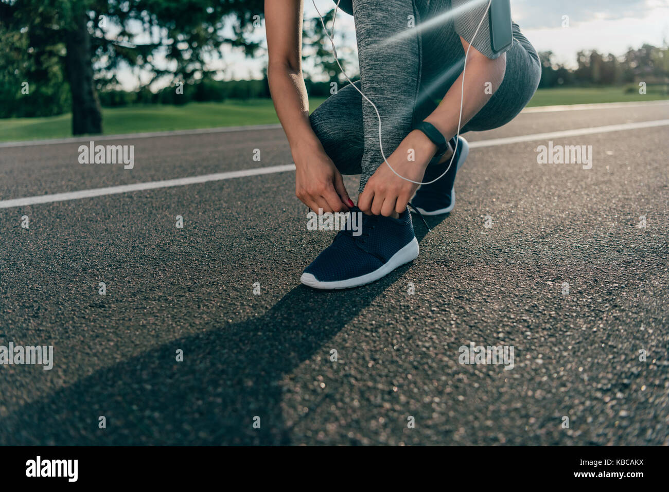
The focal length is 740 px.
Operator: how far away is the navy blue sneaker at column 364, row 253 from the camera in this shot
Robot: The navy blue sneaker at column 364, row 253 sits 1.26 m from the camera.
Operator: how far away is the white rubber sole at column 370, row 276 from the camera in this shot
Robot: The white rubber sole at column 370, row 276 sits 1.24 m from the camera.
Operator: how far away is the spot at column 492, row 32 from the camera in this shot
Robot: The spot at column 492, row 32 sits 1.16 m from the camera.
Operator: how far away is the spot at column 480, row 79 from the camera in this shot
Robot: The spot at column 480, row 79 sits 1.19 m from the camera.
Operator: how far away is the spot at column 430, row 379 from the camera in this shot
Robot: The spot at column 430, row 379 sits 0.97 m from the camera.
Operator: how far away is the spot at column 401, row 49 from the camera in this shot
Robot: The spot at column 401, row 49 sits 1.24 m from the camera.
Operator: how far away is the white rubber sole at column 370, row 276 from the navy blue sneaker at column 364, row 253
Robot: A straight line from the navy blue sneaker at column 364, row 253 to the white rubber sole at column 370, row 276 would be 0.04 m long.
